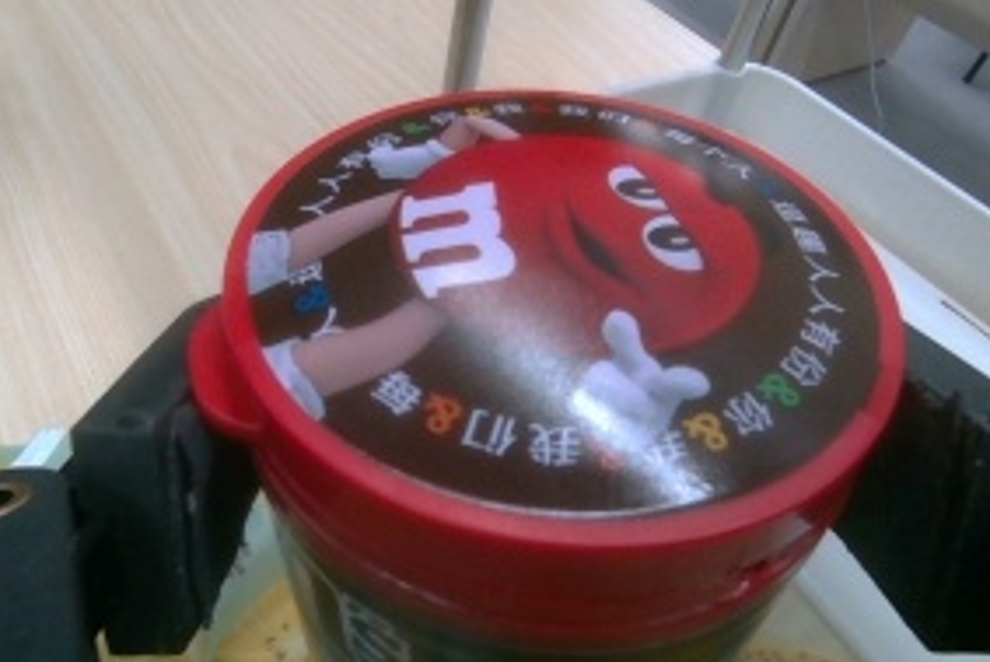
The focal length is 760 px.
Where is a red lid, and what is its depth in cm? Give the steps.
Pixel: (547, 341)
Opposite edges: (249, 210), (834, 503)
Apparent span = sqrt((834 - 249)^2 + (503 - 210)^2) = 654 px
Actual span ≈ 6.4 cm
Depth = focal length * actual span / apparent span = 760 * 6.4 / 654 = 7.4 cm
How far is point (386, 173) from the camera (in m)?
0.089
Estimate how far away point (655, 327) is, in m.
0.073
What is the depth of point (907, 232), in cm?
34.1
